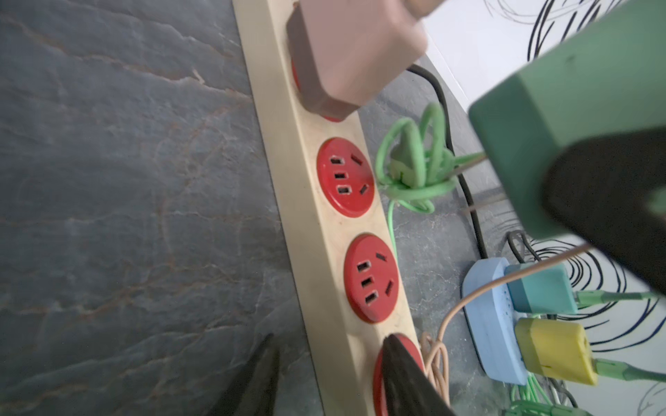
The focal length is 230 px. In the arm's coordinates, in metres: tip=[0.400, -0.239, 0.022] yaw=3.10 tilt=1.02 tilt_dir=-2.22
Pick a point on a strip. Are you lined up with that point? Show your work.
Strip: at (323, 223)
Where the gripper would land if lowered vertically: (330, 342)
Offset right in the picture ≈ -0.011 m
Offset up in the picture ≈ 0.044 m
Picture right, in the arm's axes = (cos(yaw), sin(yaw)) = (cos(3.10), sin(3.10)) = (-0.999, 0.042)
Picture up, in the arm's axes = (-sin(yaw), cos(yaw)) = (-0.042, -0.999)
Move = offset right × picture right + offset up × picture up = -0.011 × (-0.999, 0.042) + 0.044 × (-0.042, -0.999) = (0.009, -0.044) m
Target = tip + move = (0.400, -0.239) + (0.009, -0.044) = (0.409, -0.283) m
Length of the move = √(0.009² + (-0.044)²) = 0.045 m
Lined up (within 0.02 m)? 0.045 ≥ 0.02, so no
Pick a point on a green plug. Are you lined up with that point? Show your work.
Green plug: at (562, 107)
Where the gripper would land if lowered vertically: (330, 342)
Offset right in the picture ≈ -0.003 m
Offset up in the picture ≈ 0.056 m
Picture right, in the arm's axes = (cos(yaw), sin(yaw)) = (cos(3.10), sin(3.10)) = (-0.999, 0.042)
Picture up, in the arm's axes = (-sin(yaw), cos(yaw)) = (-0.042, -0.999)
Move = offset right × picture right + offset up × picture up = -0.003 × (-0.999, 0.042) + 0.056 × (-0.042, -0.999) = (0.001, -0.056) m
Target = tip + move = (0.400, -0.239) + (0.001, -0.056) = (0.401, -0.295) m
Length of the move = √(0.001² + (-0.056)²) = 0.056 m
Lined up (within 0.02 m)? 0.056 ≥ 0.02, so no
